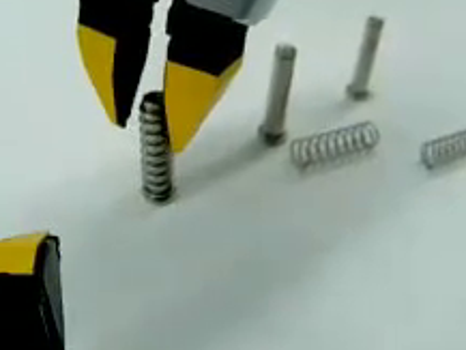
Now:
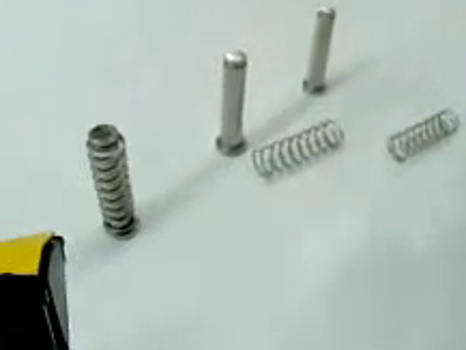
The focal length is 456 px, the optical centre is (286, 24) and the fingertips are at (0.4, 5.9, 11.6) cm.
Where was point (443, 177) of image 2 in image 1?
out of view
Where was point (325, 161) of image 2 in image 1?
[358, 160]
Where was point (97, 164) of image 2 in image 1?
[147, 127]
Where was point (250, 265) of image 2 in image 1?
[277, 242]
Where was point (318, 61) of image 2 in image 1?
[363, 67]
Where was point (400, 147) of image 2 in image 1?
[432, 154]
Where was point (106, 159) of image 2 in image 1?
[156, 123]
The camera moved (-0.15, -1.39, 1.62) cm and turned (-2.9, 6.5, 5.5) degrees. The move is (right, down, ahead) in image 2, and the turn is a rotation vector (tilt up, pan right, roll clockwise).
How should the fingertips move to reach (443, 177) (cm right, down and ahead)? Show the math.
Same point in image 1: out of view, so can't triangulate
Estimated depth ≈ 24.2 cm
Right of the camera ≈ 9.1 cm
Down from the camera ≈ 8.8 cm
From the fingertips = (right, down, depth) - fingertips = (9.1, 8.8, 24.2) - (0.4, 5.9, 11.6) = (8.7, 2.9, 12.6) cm
Between the fingers? no
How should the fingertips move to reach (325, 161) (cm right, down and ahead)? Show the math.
Same point in image 1: (358, 160)
Lens distortion: small
With the camera's turn undone = (358, 160) rotated by (2.9, -6.5, -5.5) degrees = (316, 129)
Shift in y = 129 - 161 = -32 px
Pixels from centre = 129 - 24 = 105 px
Depth = (focal length * move down - pixels from centre * move ahead) / shift = (456 * (-1.39) - 105 * 1.62) / (-32) = (-633.84 - 170.1) / (-32) = -803.94 / (-32) = 25.1 cm
Right of the camera ≈ 2.2 cm
Down from the camera ≈ 7.8 cm
From the fingertips = (right, down, depth) - fingertips = (2.2, 7.8, 25.1) - (0.4, 5.9, 11.6) = (1.8, 1.9, 13.5) cm
Between the fingers? no
